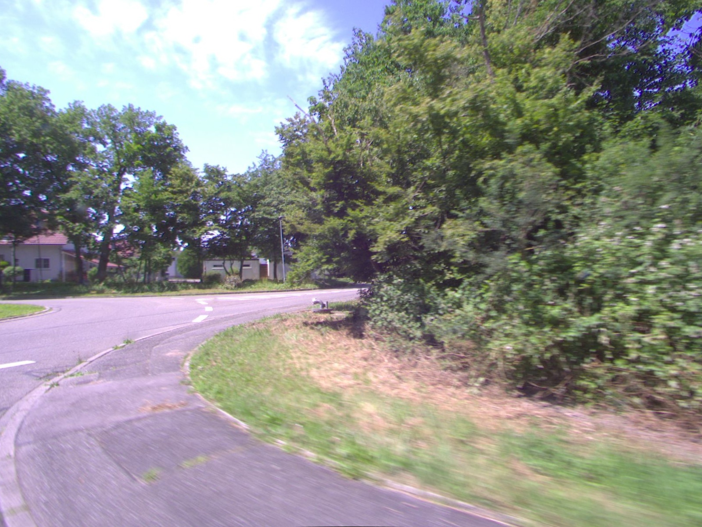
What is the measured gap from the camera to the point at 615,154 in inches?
280

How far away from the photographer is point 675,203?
6.40 meters

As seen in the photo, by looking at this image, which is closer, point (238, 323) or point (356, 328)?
point (356, 328)

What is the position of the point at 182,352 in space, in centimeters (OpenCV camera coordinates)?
(-283, 143, 717)

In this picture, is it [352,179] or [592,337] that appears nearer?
[592,337]

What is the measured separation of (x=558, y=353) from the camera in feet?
20.5

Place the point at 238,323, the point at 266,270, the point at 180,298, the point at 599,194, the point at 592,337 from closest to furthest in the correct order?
1. the point at 592,337
2. the point at 599,194
3. the point at 238,323
4. the point at 180,298
5. the point at 266,270

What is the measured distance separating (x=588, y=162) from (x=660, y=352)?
386 centimetres

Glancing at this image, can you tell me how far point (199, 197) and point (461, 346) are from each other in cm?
2867

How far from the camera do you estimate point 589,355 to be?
6.55 m

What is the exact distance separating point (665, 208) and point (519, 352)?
282 cm

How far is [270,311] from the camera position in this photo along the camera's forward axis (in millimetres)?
13959

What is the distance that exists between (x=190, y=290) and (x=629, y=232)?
25.9 metres

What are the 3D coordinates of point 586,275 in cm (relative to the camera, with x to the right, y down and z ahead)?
(356, 18, 655)

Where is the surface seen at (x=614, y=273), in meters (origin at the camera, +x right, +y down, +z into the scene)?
(3.69, 0.13, 6.06)

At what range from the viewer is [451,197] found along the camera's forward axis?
9730 mm

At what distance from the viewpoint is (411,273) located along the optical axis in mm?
10715

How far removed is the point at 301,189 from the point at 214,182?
22.4 m

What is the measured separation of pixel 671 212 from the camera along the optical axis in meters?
6.36

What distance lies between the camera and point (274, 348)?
25.9 ft

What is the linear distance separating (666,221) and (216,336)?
26.0ft

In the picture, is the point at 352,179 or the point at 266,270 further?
the point at 266,270

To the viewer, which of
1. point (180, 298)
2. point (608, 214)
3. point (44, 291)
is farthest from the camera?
point (44, 291)
